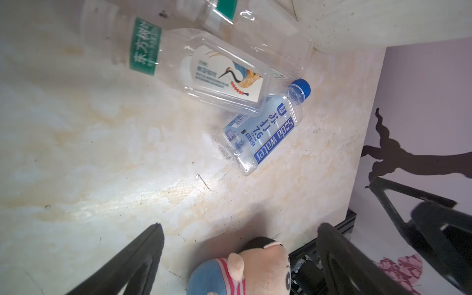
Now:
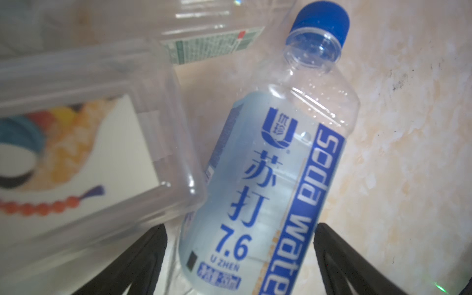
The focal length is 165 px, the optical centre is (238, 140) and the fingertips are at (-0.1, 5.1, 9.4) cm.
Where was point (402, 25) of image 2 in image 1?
[327, 107]
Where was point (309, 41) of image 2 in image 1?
[296, 91]
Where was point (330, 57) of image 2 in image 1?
[300, 100]
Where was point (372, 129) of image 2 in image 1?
[299, 143]
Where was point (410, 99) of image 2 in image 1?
[317, 140]
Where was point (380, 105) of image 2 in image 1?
[306, 135]
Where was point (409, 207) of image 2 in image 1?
[297, 189]
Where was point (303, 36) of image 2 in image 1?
[295, 88]
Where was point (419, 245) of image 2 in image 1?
[292, 211]
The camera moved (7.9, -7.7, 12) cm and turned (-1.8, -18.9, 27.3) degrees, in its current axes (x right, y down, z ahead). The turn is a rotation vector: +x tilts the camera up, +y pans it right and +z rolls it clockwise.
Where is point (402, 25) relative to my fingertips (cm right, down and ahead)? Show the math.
Same point in image 1: (327, 107)
Lens distortion: small
Without the rotation = (327, 107) rotated by (1.8, 18.9, -27.3) degrees = (378, 30)
Shift in x = 378 − 402 = -24 px
Pixels from centre = 378 − 238 = 140 px
Depth = (focal length × move right − pixels from centre × move ahead) / shift = (165 × 7.9 − 140 × 12) / (-24) = (1303.5 − 1680) / (-24) = -376.5 / (-24) = 15.7 cm
Right of the camera ≈ 15.7 cm
Down from the camera ≈ -10.3 cm
Offset = (right, down, depth) − fingertips = (15.7, -10.3, 15.7) − (-0.1, 5.1, 9.4) = (15.8, -15.4, 6.3) cm
Between the fingers? no
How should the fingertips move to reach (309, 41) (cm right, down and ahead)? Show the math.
Same point in image 1: (296, 91)
Lens distortion: small, but non-square pixels can throw off triangulation
Estimated depth ≈ 9.5 cm
Right of the camera ≈ 4.1 cm
Down from the camera ≈ -5.3 cm
Offset = (right, down, depth) − fingertips = (4.1, -5.3, 9.5) − (-0.1, 5.1, 9.4) = (4.2, -10.4, 0.1) cm
Between the fingers? no
